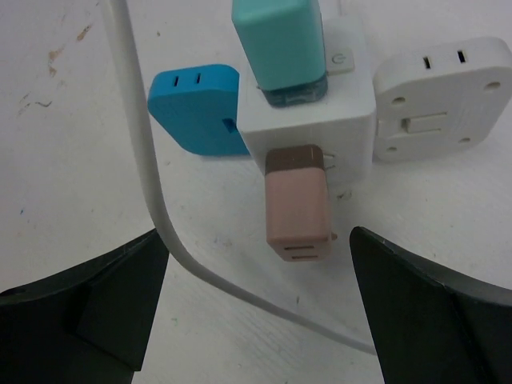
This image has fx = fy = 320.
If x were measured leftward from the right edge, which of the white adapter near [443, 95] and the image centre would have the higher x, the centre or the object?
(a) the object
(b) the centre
b
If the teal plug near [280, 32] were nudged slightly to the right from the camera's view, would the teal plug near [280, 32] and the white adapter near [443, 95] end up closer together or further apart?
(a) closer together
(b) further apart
a
